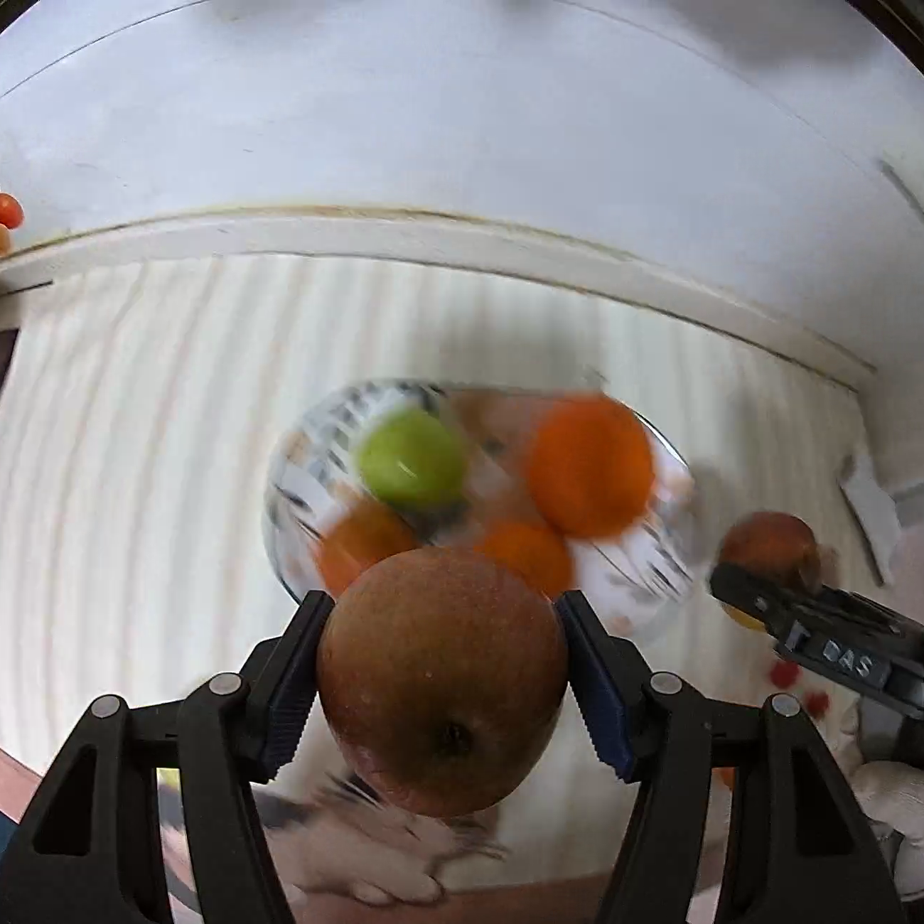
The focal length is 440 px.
If the green apple near [413, 463] were in the middle of the frame, which direction, left or right, would the camera turn to put the small orange fruit near [591, 453] there instead?
right
To crop this photo so the small orange fruit near [591, 453] is cut out but the green apple near [413, 463] stays in, which side should be trimmed: right or left?
right
If a radar at the camera scanned the scene, which of the green apple near [413, 463] or the brownish-red apple near [441, 659] would give the longer echo delay?
the green apple
Suppose the gripper picks items starting from the bottom of the frame and working up. Which of the small orange fruit near [591, 453] or the brownish-red apple near [441, 659] does it pick second?
the small orange fruit
